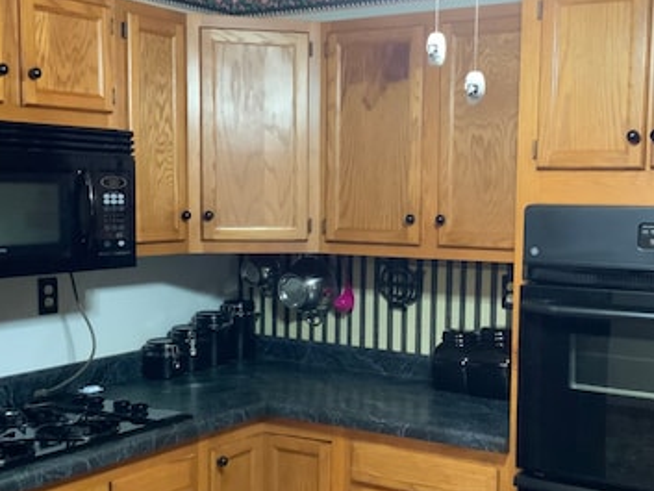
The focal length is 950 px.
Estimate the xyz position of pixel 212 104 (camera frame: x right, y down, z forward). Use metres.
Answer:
(-0.37, -0.46, 3.15)

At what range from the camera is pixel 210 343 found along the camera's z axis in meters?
3.52

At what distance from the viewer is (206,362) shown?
350cm

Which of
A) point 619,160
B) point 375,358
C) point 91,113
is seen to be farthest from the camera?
point 375,358

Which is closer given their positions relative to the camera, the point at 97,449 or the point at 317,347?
the point at 97,449

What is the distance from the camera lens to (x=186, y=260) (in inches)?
142

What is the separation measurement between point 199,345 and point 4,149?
3.95 ft

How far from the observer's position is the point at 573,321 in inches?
94.6

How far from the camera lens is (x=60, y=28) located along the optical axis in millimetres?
2716

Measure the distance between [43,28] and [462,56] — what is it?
48.1 inches

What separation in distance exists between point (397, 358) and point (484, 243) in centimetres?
67

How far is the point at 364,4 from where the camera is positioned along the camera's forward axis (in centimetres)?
344

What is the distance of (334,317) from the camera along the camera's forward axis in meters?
3.56

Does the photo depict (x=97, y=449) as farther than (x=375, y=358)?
No

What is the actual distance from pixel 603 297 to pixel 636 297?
0.28 feet

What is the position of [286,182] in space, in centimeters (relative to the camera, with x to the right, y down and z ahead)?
(-14, -21, 323)

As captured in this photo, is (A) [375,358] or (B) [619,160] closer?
(B) [619,160]

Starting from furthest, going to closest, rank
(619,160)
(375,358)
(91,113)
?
(375,358), (91,113), (619,160)

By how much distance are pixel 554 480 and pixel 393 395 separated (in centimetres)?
72

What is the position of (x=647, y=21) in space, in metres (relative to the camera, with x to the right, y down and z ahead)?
(0.79, -0.55, 2.33)

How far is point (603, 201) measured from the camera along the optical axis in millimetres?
2405

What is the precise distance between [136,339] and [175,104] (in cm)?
87

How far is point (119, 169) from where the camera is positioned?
2.80 meters
